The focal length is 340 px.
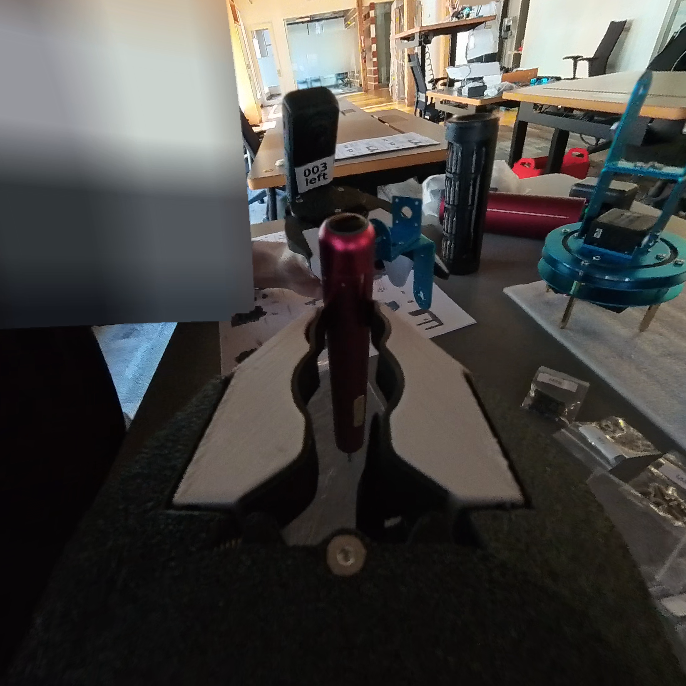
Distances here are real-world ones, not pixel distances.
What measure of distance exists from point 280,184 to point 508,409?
44.42 inches

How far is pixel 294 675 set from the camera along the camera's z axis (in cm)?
4.1

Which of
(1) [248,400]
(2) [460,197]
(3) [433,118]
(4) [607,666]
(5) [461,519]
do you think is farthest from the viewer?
(3) [433,118]

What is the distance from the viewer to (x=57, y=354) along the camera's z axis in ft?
0.871

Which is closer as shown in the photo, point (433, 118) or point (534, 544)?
point (534, 544)

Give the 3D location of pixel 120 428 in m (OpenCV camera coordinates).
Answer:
(-0.221, 0.085, 0.339)

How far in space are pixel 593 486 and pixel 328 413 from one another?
8.01 inches

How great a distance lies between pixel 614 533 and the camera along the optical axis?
2.26 inches

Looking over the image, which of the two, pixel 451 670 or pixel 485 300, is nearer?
pixel 451 670

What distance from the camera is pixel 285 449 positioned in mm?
73

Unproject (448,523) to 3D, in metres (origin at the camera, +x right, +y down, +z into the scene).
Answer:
(0.019, 0.032, 0.059)

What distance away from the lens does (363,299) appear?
0.413ft

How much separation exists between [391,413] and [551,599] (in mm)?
44

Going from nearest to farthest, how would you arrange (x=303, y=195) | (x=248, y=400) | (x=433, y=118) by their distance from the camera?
(x=248, y=400), (x=303, y=195), (x=433, y=118)

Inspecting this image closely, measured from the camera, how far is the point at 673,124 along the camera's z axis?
1.187 metres

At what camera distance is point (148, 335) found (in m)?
1.864

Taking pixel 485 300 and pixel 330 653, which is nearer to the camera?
pixel 330 653

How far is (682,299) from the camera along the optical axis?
1.160 ft

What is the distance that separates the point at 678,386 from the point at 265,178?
107.4 centimetres

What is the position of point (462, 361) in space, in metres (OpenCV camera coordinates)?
(0.120, 0.019, 0.334)

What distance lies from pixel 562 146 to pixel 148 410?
8.887ft

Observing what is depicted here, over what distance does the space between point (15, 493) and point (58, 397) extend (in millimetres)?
70

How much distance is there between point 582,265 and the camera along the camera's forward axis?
0.301 m
